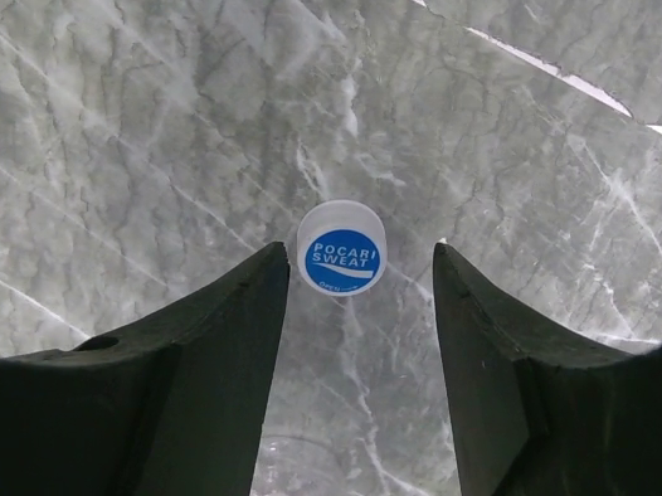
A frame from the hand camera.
Q: How far away from the viewer does the white cap at (342, 234) sit, in millimeters? Roughly is fine.
A: 157 mm
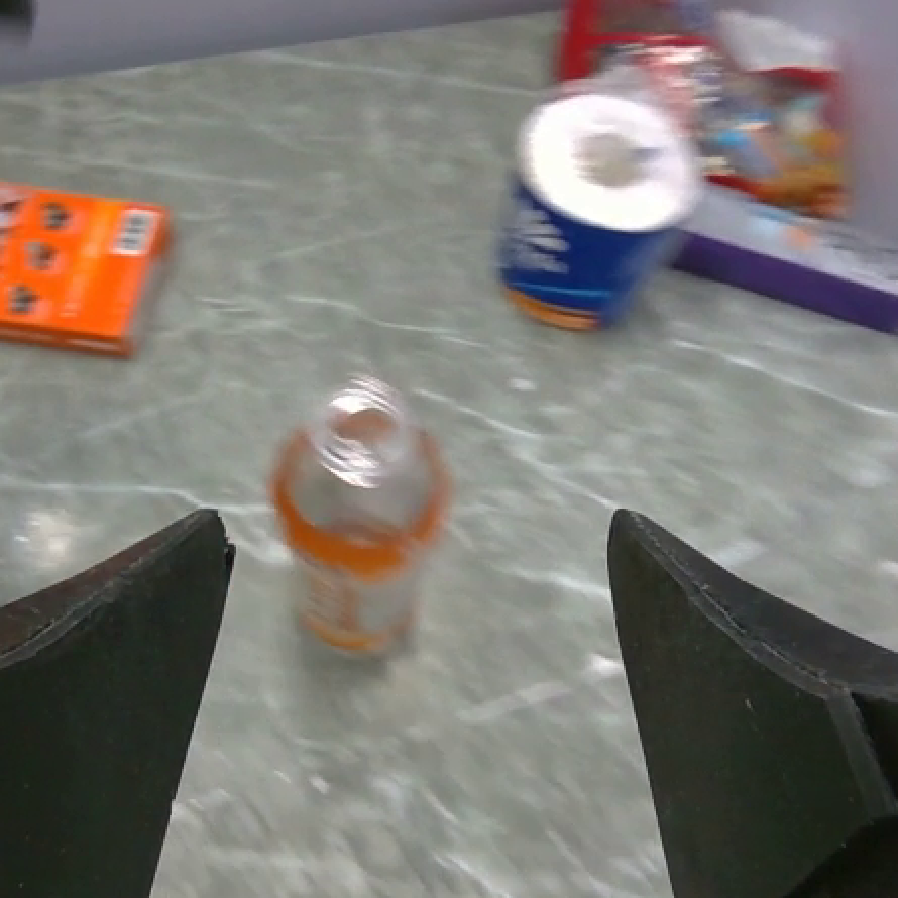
Q: How far away from the viewer does the bottle at (362, 485) sit, in millimeters? Roughly is fine.
A: 252 mm
